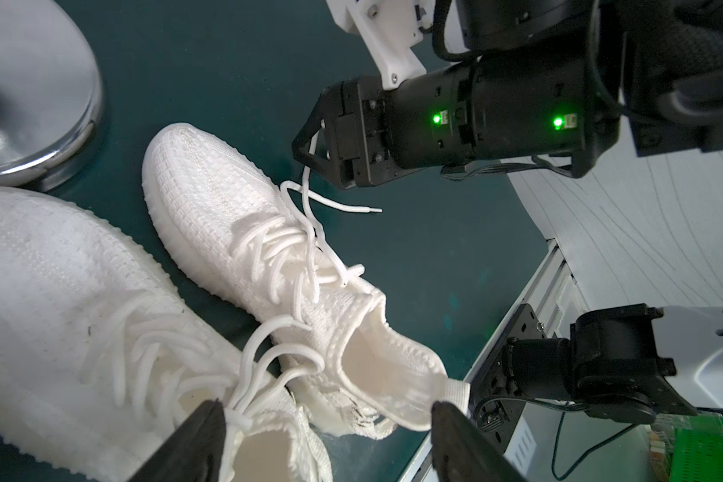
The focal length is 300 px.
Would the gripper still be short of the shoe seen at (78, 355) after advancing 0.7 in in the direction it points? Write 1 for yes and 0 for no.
1
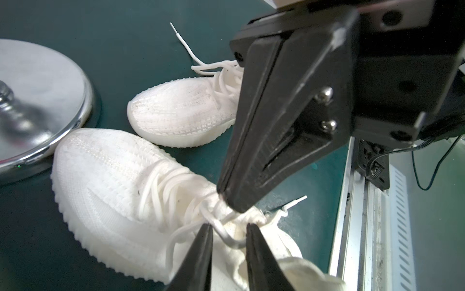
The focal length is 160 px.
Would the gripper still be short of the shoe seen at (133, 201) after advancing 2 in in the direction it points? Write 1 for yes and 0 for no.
0
